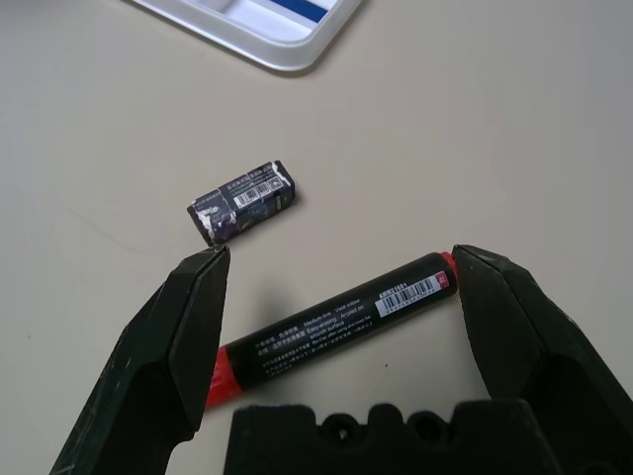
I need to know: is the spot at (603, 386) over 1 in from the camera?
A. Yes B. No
A. Yes
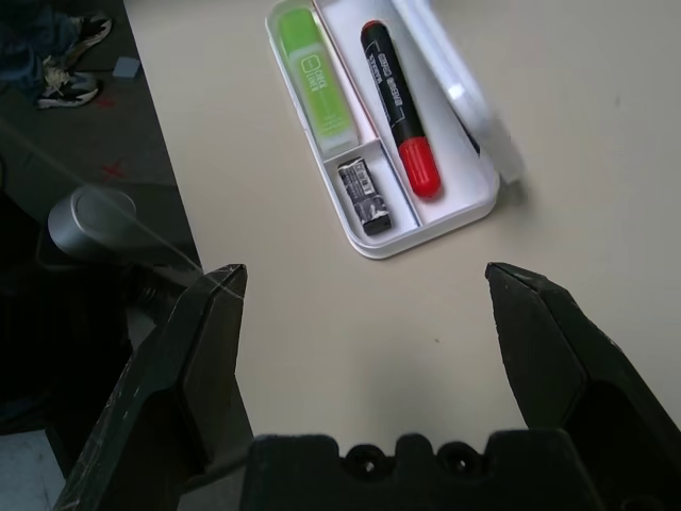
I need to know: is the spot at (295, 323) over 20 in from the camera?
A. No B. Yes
A. No
